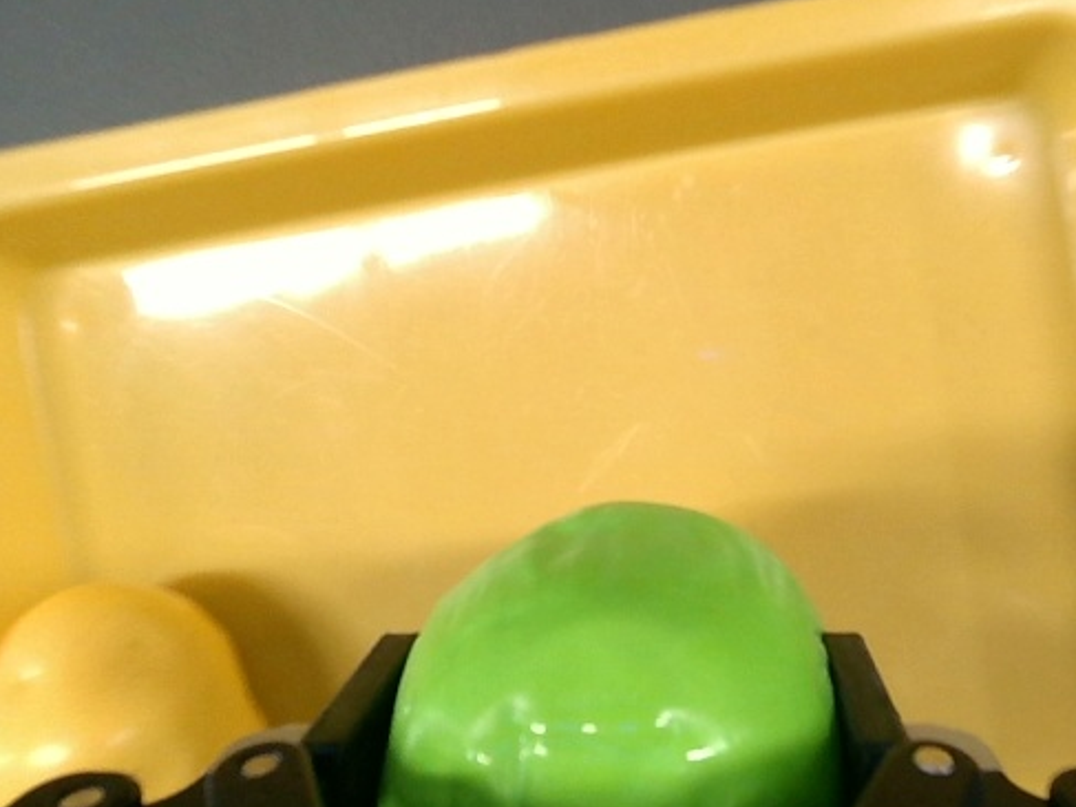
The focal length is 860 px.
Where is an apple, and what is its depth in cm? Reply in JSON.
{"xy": [613, 708], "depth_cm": 11.8}
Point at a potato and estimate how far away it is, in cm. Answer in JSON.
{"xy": [102, 708], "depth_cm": 18.4}
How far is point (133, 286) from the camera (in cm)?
23.5
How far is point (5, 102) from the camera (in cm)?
23.5
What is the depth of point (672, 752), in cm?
11.5
